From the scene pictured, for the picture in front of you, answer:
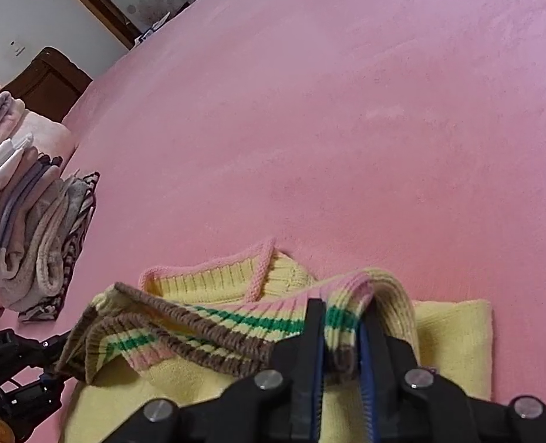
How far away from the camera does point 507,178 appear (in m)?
0.151

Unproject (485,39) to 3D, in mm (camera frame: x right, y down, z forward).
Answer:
(150, -135, 205)

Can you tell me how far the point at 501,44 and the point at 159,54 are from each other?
1.052 meters

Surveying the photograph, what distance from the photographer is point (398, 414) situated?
2.64 inches

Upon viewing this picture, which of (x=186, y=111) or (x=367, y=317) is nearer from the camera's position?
(x=367, y=317)

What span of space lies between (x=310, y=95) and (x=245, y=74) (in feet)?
0.527

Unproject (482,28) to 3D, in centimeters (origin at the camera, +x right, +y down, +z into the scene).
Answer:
(15.3, -14.9, 21.1)

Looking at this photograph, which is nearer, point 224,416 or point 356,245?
point 224,416

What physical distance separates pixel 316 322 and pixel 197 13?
4.068 ft

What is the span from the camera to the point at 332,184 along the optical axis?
0.753ft

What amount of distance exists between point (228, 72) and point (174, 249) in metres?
0.279

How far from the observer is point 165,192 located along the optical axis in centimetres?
39.2

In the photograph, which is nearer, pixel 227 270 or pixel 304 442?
pixel 304 442

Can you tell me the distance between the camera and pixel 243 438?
0.202 ft

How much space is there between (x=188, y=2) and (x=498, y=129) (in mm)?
2326

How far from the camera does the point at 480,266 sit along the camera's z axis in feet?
0.465

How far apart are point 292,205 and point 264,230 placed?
0.026 meters

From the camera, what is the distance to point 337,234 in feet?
0.678

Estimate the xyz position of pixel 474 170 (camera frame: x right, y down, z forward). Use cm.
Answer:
(10.4, -2.7, 16.6)

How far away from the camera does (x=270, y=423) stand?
0.070m

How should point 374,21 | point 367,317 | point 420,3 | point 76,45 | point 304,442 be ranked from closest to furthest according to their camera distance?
point 304,442, point 367,317, point 420,3, point 374,21, point 76,45

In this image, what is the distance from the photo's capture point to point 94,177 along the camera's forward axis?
624mm

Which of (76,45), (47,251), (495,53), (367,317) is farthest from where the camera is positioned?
(76,45)
